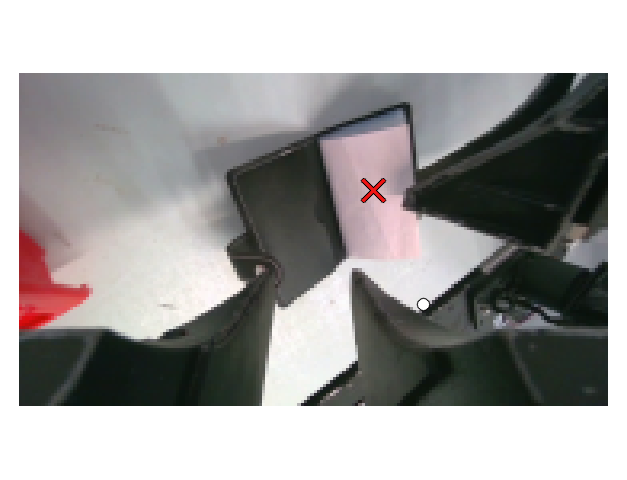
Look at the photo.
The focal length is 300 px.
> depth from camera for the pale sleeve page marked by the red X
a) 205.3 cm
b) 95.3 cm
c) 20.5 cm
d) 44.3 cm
c
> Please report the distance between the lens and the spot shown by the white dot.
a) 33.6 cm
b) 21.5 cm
a
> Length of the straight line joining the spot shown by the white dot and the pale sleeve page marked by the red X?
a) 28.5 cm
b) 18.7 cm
b
